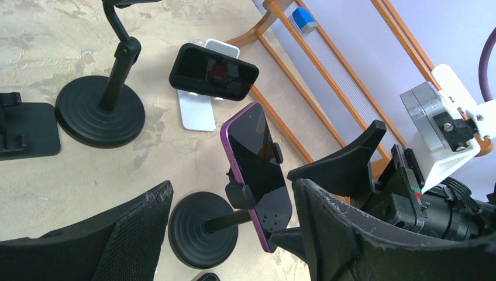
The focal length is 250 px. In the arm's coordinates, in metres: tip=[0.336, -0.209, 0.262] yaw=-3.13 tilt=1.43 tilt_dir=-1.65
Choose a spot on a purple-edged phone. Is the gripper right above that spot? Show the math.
Purple-edged phone: at (245, 133)
Where the gripper would land: (133, 248)
Gap right in the picture ≈ 0.028 m
Gap up in the picture ≈ 0.070 m
Picture right, in the arm's axes = (cos(yaw), sin(yaw)) = (cos(-3.13), sin(-3.13)) = (-1.000, -0.012)
Picture up, in the arm's axes = (-sin(yaw), cos(yaw)) = (0.012, -1.000)
Move = gap right * picture right + gap up * picture up = 0.028 * (-1.000, -0.012) + 0.070 * (0.012, -1.000) = (-0.027, -0.070) m
Goal = tip + move = (0.336, -0.209) + (-0.027, -0.070) = (0.309, -0.279) m
Distance to move = sqrt((-0.027)^2 + (-0.070)^2) = 0.075 m
Lined up (within 0.02 m)? 0.075 >= 0.02, so no
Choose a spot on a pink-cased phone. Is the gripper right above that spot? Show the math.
Pink-cased phone: at (224, 129)
Where the gripper would land: (133, 248)
Gap right in the picture ≈ 0.005 m
Gap up in the picture ≈ 0.062 m
Picture right, in the arm's axes = (cos(yaw), sin(yaw)) = (cos(-3.13), sin(-3.13)) = (-1.000, -0.012)
Picture up, in the arm's axes = (-sin(yaw), cos(yaw)) = (0.012, -1.000)
Move = gap right * picture right + gap up * picture up = 0.005 * (-1.000, -0.012) + 0.062 * (0.012, -1.000) = (-0.004, -0.062) m
Goal = tip + move = (0.336, -0.209) + (-0.004, -0.062) = (0.332, -0.271) m
Distance to move = sqrt((-0.004)^2 + (-0.062)^2) = 0.062 m
Lined up (within 0.02 m)? 0.062 >= 0.02, so no
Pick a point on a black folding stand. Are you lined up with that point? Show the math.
Black folding stand: at (30, 140)
Where the gripper would land: (133, 248)
Gap right in the picture ≈ -0.146 m
Gap up in the picture ≈ 0.101 m
Picture right, in the arm's axes = (cos(yaw), sin(yaw)) = (cos(-3.13), sin(-3.13)) = (-1.000, -0.012)
Picture up, in the arm's axes = (-sin(yaw), cos(yaw)) = (0.012, -1.000)
Move = gap right * picture right + gap up * picture up = -0.146 * (-1.000, -0.012) + 0.101 * (0.012, -1.000) = (0.147, -0.099) m
Goal = tip + move = (0.336, -0.209) + (0.147, -0.099) = (0.483, -0.308) m
Distance to move = sqrt(0.147^2 + (-0.099)^2) = 0.177 m
Lined up (within 0.02 m)? 0.177 >= 0.02, so no
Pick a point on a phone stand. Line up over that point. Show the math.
Phone stand: at (99, 105)
Where the gripper would land: (133, 248)
Gap right in the picture ≈ -0.095 m
Gap up in the picture ≈ 0.169 m
Picture right, in the arm's axes = (cos(yaw), sin(yaw)) = (cos(-3.13), sin(-3.13)) = (-1.000, -0.012)
Picture up, in the arm's axes = (-sin(yaw), cos(yaw)) = (0.012, -1.000)
Move = gap right * picture right + gap up * picture up = -0.095 * (-1.000, -0.012) + 0.169 * (0.012, -1.000) = (0.097, -0.168) m
Goal = tip + move = (0.336, -0.209) + (0.097, -0.168) = (0.433, -0.377) m
Distance to move = sqrt(0.097^2 + (-0.168)^2) = 0.194 m
Lined up to begin with (within 0.02 m)? 0.194 >= 0.02, so no
